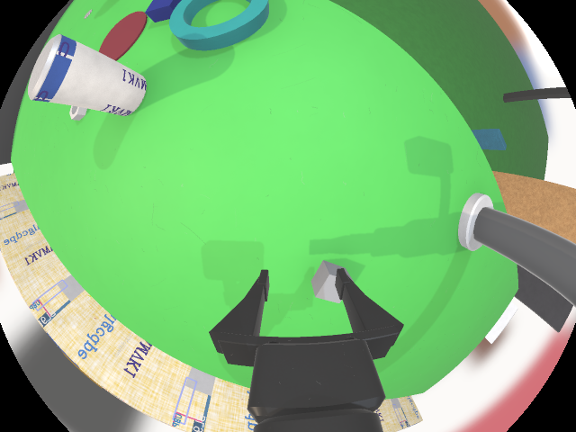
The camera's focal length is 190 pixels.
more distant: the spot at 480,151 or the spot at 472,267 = the spot at 472,267
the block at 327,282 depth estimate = 6.9 in
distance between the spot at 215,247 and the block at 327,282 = 4.7 in
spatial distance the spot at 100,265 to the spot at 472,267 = 25.4 in
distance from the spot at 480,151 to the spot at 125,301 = 24.0 in
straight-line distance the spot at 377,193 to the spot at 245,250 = 5.9 in
